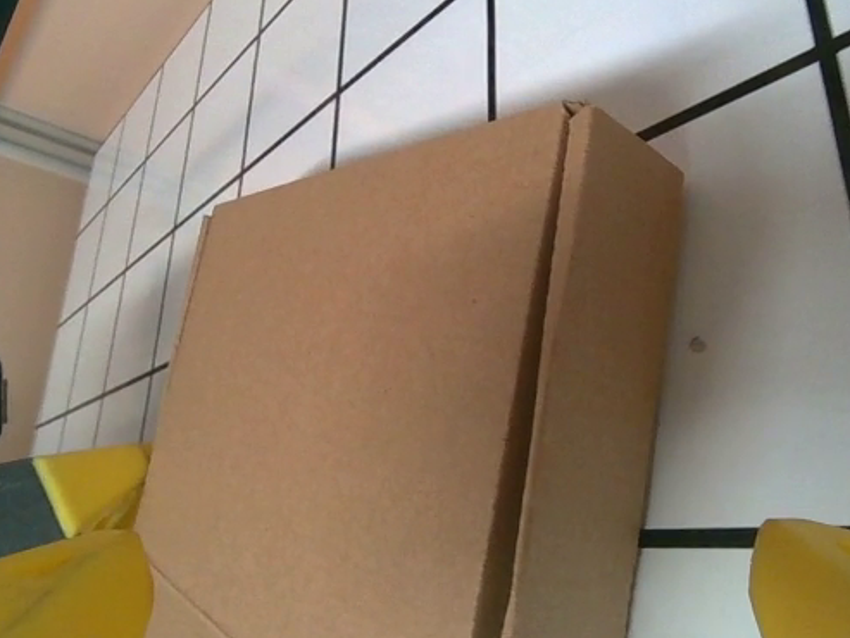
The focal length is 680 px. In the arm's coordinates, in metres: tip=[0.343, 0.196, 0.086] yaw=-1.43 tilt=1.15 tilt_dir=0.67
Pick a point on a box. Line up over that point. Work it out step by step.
Box: at (392, 511)
Spot straight below the gripper: (722, 581)
Error right in the picture ≈ -0.049 m
Error up in the picture ≈ 0.016 m
Picture right, in the arm's axes = (cos(yaw), sin(yaw)) = (cos(-1.43), sin(-1.43)) = (0.140, -0.990)
Picture up, in the arm's axes = (-sin(yaw), cos(yaw)) = (0.990, 0.140)
Move = error right × picture right + error up × picture up = -0.049 × (0.140, -0.990) + 0.016 × (0.990, 0.140) = (0.009, 0.051) m
Target = tip + move = (0.343, 0.196) + (0.009, 0.051) = (0.352, 0.247) m
Distance to move = √(0.009² + 0.051²) = 0.052 m
Lined up before moving (within 0.02 m)? 0.052 ≥ 0.02, so no
